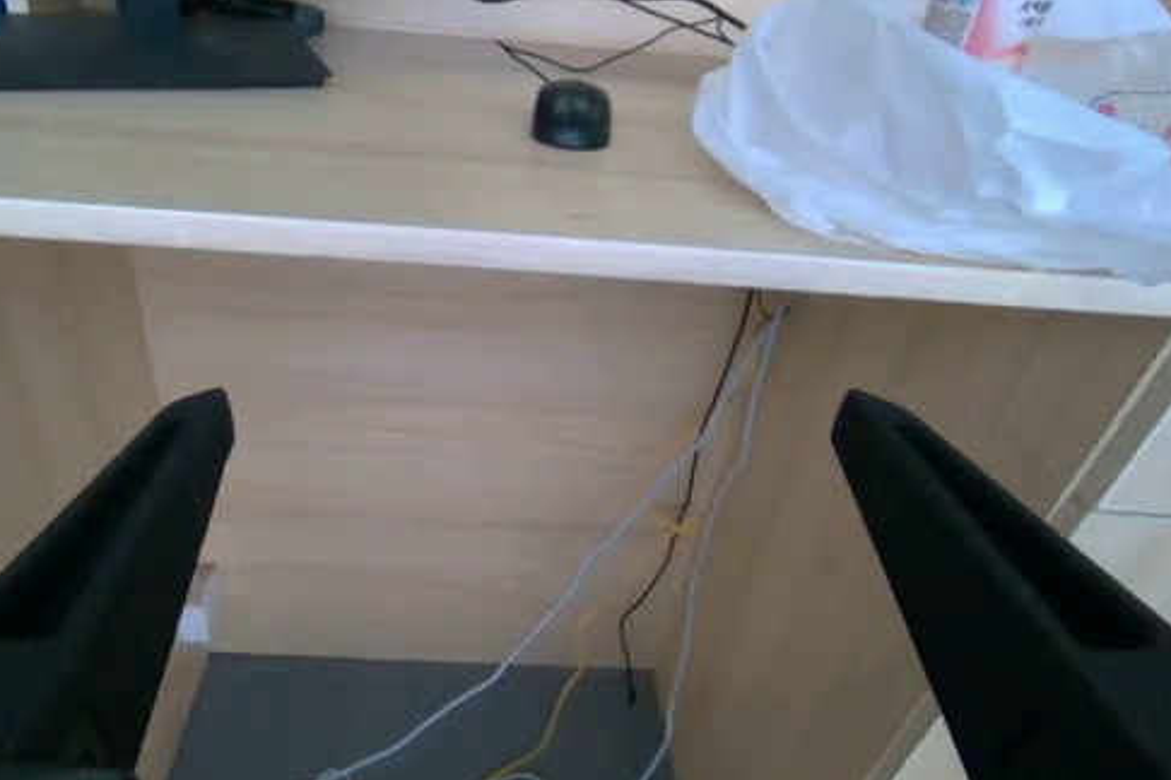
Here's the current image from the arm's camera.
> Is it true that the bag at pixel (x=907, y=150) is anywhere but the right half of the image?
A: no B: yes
A
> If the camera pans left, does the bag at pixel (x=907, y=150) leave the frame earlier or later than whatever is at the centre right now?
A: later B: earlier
B
